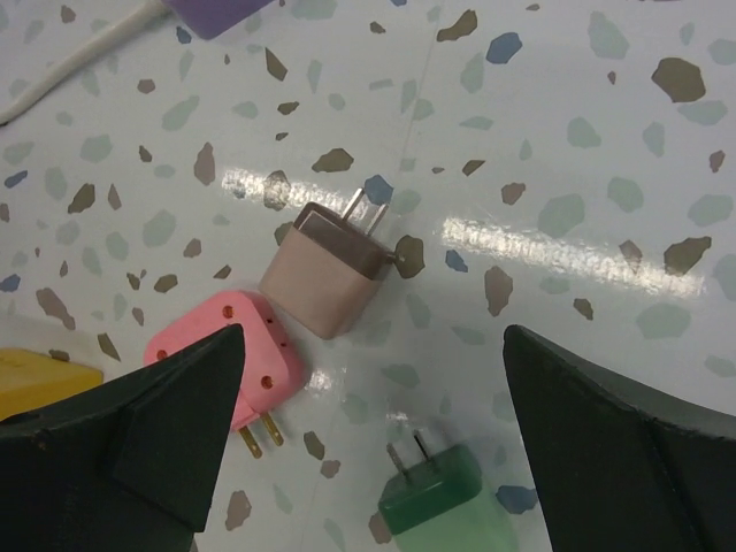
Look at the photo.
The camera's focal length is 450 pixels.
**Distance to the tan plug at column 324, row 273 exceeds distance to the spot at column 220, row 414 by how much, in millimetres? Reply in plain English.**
From the viewpoint, the tan plug at column 324, row 273 is farther than the spot at column 220, row 414 by approximately 55 mm.

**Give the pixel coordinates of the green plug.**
column 443, row 500

